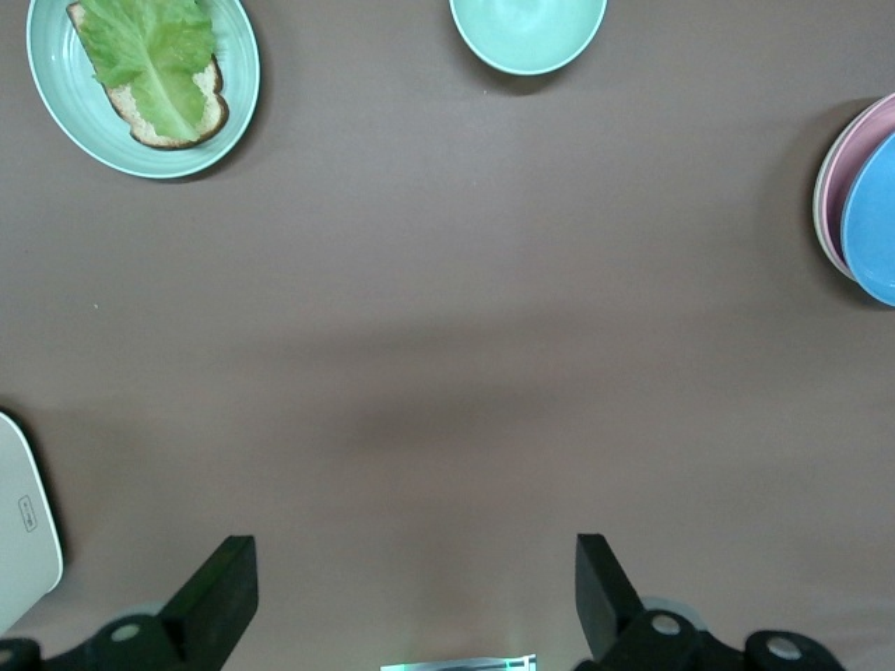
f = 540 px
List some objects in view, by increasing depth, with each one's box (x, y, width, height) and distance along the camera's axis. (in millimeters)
- green lettuce leaf: [80, 0, 135, 140]; 467 mm
- bread slice: [67, 1, 162, 149]; 489 mm
- teal plate: [27, 0, 233, 179]; 490 mm
- teal bowl: [450, 0, 157, 75]; 491 mm
- pink bowl: [812, 94, 83, 186]; 524 mm
- white plastic object: [0, 412, 63, 223]; 559 mm

